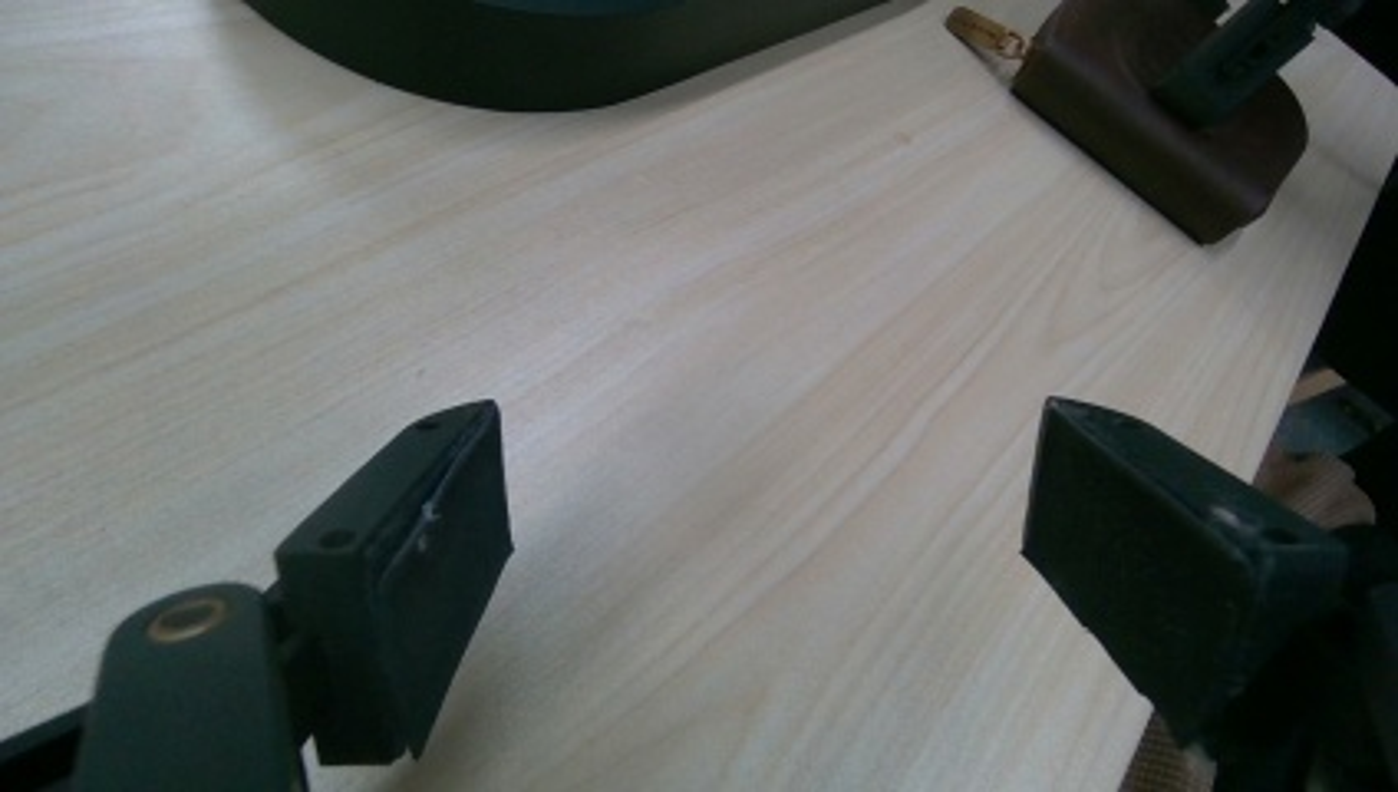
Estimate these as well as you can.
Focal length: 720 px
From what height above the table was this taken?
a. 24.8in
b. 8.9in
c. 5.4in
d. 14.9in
c

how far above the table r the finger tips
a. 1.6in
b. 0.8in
a

